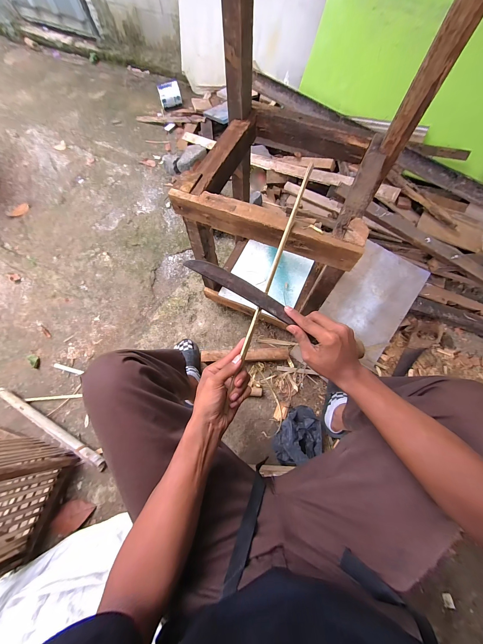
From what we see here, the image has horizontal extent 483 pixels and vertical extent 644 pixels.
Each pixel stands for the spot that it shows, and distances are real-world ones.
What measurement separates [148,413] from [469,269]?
1.17 m

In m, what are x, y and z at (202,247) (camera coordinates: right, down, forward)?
(-0.110, -0.214, 0.651)

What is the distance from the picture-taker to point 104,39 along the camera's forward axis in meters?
1.76

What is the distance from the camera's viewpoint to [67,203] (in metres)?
1.29

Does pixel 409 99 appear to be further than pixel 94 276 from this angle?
No

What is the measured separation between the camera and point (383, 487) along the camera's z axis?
14.61 inches

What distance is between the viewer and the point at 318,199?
1118mm

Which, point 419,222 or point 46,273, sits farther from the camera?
point 46,273

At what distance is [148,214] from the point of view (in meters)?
1.22

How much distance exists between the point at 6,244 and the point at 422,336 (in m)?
2.01

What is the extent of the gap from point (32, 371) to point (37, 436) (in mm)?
254

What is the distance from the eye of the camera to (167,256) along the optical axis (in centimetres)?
111.7

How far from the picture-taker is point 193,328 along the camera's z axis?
96.1cm

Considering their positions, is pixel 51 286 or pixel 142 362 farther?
pixel 51 286

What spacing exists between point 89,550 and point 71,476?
0.22m

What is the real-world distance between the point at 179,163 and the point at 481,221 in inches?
57.23

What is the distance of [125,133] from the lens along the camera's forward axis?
1453mm

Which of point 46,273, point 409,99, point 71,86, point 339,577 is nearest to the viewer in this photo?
point 339,577

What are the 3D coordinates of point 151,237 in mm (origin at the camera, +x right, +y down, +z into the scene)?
(-459, -430, 1160)

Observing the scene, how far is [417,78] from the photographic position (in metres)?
0.38

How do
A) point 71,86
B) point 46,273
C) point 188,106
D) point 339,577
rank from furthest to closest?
point 71,86
point 188,106
point 46,273
point 339,577

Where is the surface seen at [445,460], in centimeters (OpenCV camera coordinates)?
(25.8, 17.5, 28.7)

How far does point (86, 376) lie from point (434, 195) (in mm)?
1438
